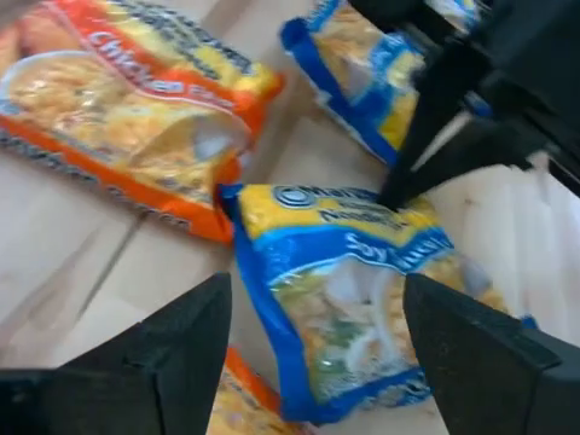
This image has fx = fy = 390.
(1) How far from the camera would you say pixel x=498, y=315 is? Answer in centimetres.
Solution: Around 7.9 centimeters
(2) For the log: distance between pixel x=528, y=47 and pixel x=498, y=315? Answer in centimetres.
Solution: Around 10.0 centimeters
(3) Checking: how far is pixel x=359, y=378 from pixel x=421, y=220? Answer in centimetres.
Solution: Around 10.3 centimeters
(4) Report the depth value at pixel x=359, y=378. Answer in centimetres.
Solution: Around 14.1 centimeters
(5) Range to pixel x=162, y=127? Answer in centimetres.
Solution: Around 16.4 centimeters
(6) Which has more distance from the camera: pixel x=421, y=220 or pixel x=189, y=82?
Solution: Pixel x=421, y=220
(7) Depth estimate for pixel x=528, y=47, please. Answer in centimetres.
Solution: Around 13.2 centimeters
